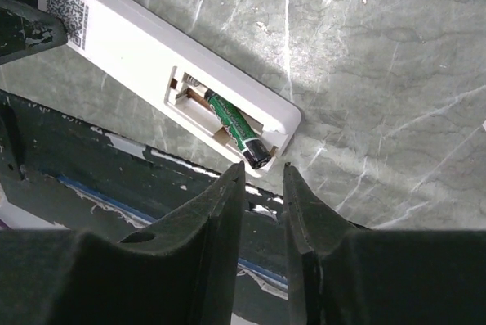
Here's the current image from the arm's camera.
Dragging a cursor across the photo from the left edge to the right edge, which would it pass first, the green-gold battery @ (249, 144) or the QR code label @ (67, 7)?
The QR code label.
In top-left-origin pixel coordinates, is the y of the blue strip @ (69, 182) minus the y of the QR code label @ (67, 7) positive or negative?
Positive.
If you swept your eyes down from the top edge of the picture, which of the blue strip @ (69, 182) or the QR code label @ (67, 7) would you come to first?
The QR code label.
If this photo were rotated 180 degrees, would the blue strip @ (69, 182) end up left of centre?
No.
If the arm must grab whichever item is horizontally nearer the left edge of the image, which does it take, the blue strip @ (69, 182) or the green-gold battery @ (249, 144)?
The blue strip.
